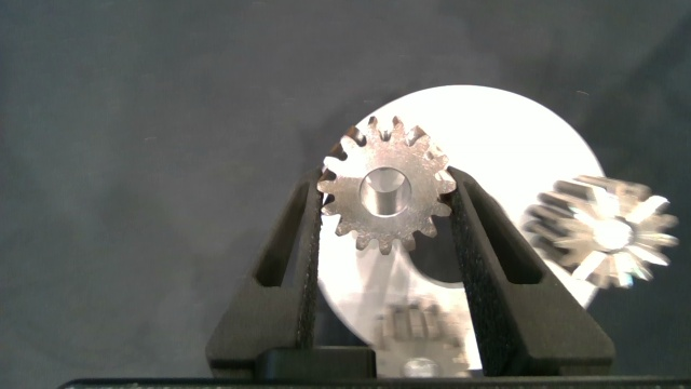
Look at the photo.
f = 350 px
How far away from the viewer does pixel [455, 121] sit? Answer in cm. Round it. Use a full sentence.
In camera coordinates, pixel [455, 121] has a depth of 15 centimeters.
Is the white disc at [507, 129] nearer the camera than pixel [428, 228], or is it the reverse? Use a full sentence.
The white disc at [507, 129] and pixel [428, 228] differ in depth, and the closer of them is pixel [428, 228].
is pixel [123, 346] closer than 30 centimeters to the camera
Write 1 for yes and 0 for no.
1
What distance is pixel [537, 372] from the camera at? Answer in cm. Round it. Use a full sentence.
In this image, the depth of pixel [537, 372] is roughly 6 centimeters.
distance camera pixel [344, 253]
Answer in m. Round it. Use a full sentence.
The z-distance from the camera to pixel [344, 253] is 0.17 meters.
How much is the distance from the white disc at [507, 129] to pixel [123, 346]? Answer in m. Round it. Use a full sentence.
Measured point to point, the white disc at [507, 129] and pixel [123, 346] are 0.23 meters apart.
